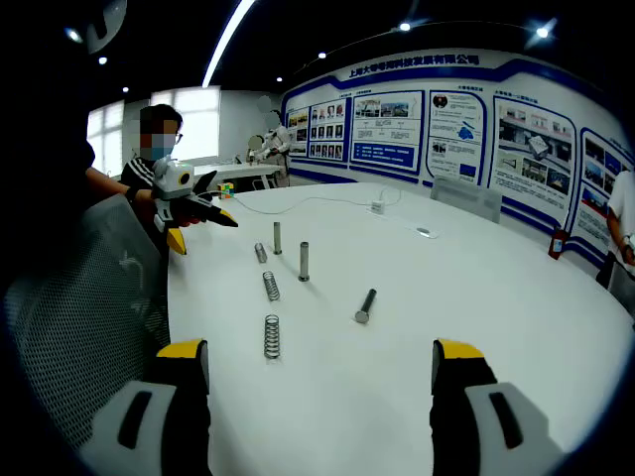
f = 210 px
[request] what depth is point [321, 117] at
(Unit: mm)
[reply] 3189 millimetres.
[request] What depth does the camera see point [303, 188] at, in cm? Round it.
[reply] 95 centimetres.
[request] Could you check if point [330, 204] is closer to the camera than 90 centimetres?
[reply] Yep.
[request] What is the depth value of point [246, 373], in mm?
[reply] 158 millimetres.
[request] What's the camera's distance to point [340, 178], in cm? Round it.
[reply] 323 centimetres.
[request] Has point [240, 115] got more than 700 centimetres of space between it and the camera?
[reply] Nope.
